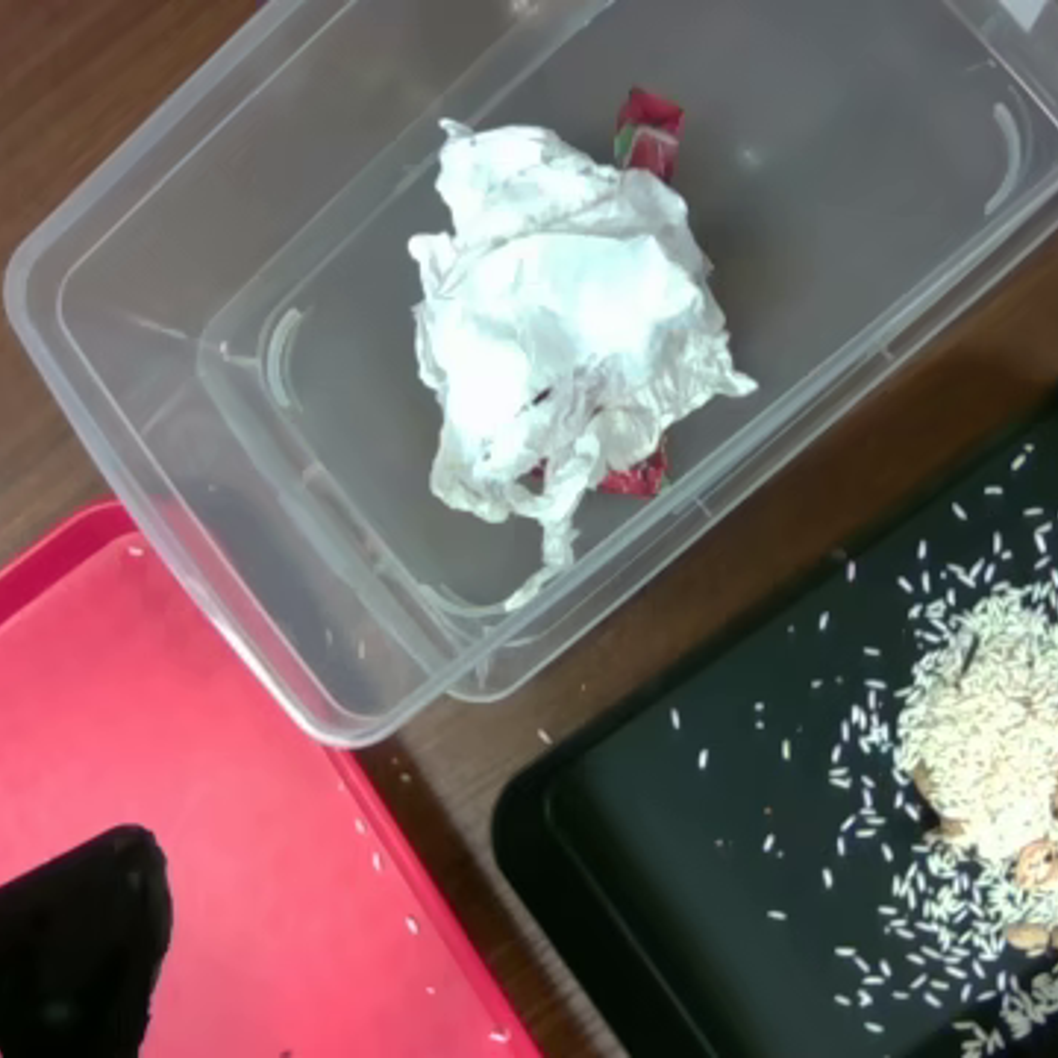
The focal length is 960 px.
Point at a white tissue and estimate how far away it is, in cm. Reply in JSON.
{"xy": [568, 312], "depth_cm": 31.2}
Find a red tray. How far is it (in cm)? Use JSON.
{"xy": [66, 715], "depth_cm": 38.6}
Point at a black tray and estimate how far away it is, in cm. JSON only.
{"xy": [648, 883], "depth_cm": 34.9}
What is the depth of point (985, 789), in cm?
33.0
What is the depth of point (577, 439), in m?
0.322
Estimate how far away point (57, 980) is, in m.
0.077
